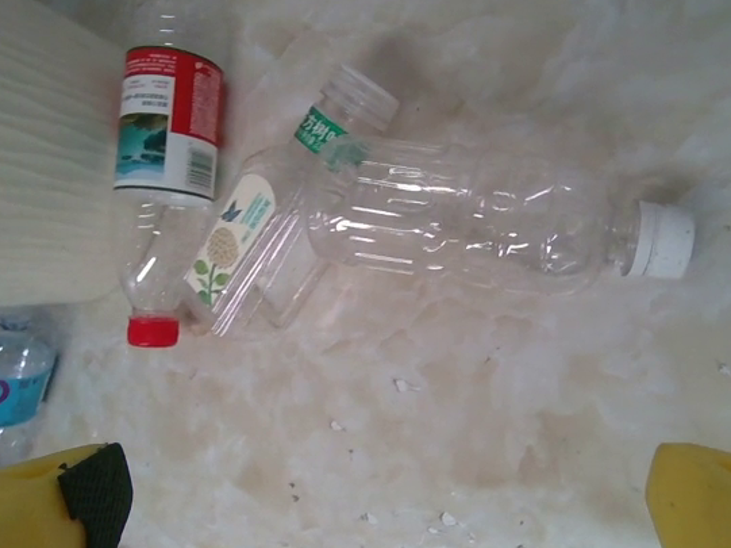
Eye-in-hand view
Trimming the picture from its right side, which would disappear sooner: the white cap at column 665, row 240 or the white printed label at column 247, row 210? The white cap.
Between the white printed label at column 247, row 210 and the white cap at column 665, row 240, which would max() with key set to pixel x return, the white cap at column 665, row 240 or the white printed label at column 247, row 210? The white cap.
